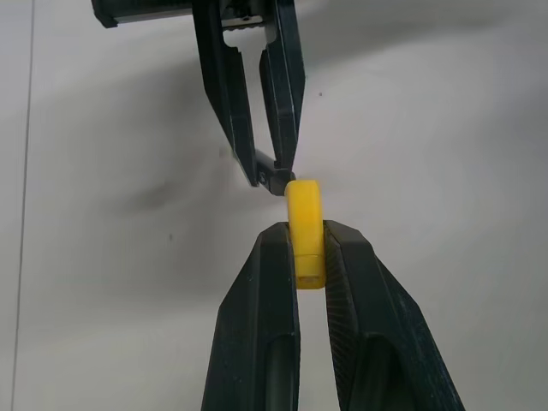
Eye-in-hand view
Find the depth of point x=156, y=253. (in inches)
~8.1 in.
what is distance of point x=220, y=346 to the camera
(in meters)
~0.061 m.
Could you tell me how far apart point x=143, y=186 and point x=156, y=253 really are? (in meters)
~0.048 m.
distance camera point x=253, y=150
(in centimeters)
~13.0 cm.
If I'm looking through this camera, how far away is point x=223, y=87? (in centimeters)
~12.1 cm.
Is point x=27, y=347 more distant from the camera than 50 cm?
No.
